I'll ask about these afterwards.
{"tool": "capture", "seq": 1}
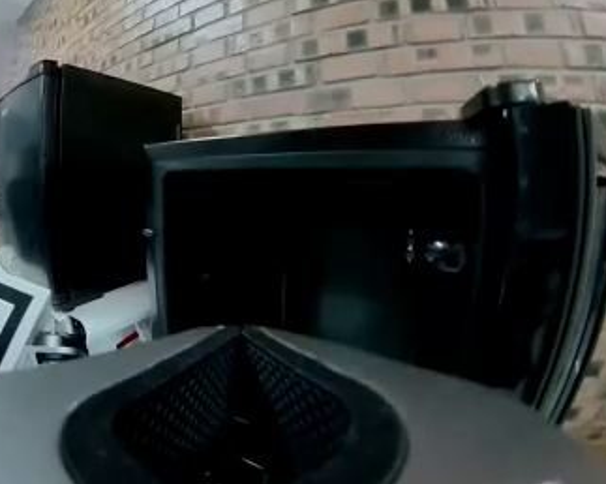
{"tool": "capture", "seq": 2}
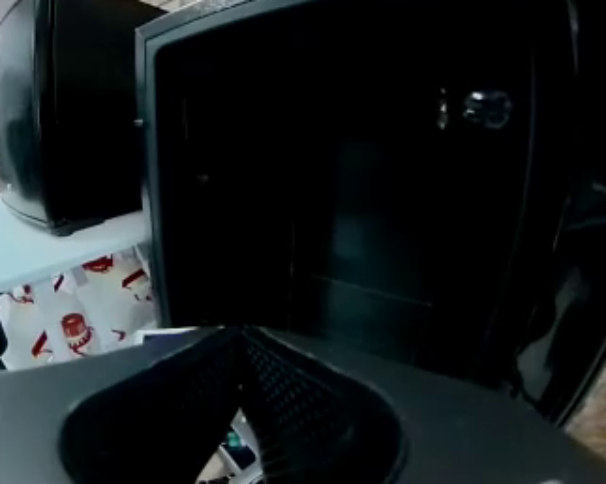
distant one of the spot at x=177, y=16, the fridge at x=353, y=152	the fridge at x=353, y=152
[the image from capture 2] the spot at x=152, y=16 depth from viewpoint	43 cm
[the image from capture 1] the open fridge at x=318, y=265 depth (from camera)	56 cm
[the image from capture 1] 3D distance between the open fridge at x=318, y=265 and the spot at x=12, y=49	309 cm
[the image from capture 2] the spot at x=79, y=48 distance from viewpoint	31 cm
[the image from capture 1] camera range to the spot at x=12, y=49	128 cm
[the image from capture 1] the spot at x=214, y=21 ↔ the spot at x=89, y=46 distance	76 cm
